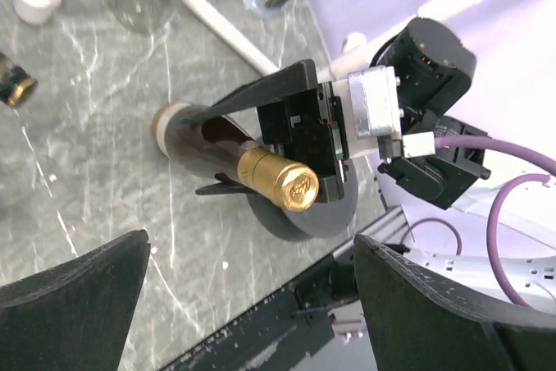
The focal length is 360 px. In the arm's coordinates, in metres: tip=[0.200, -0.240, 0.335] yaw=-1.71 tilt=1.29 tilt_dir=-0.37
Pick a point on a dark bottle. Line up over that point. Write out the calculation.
Dark bottle: at (208, 147)
Going straight down, the gripper lands at: (75, 284)
Error right in the image: about 0.046 m
Error up in the image: about 0.105 m
Image right, in the arm's axes = (cos(yaw), sin(yaw)) = (cos(-1.71), sin(-1.71)) = (-0.139, -0.990)
Image up, in the arm's axes = (-sin(yaw), cos(yaw)) = (0.990, -0.139)
Move = error right * image right + error up * image up = 0.046 * (-0.139, -0.990) + 0.105 * (0.990, -0.139) = (0.098, -0.060) m
Target = tip + move = (0.200, -0.240) + (0.098, -0.060) = (0.298, -0.300) m
Distance to move = sqrt(0.098^2 + (-0.060)^2) = 0.115 m
Lined up before moving (within 0.02 m)? 0.115 >= 0.02, so no
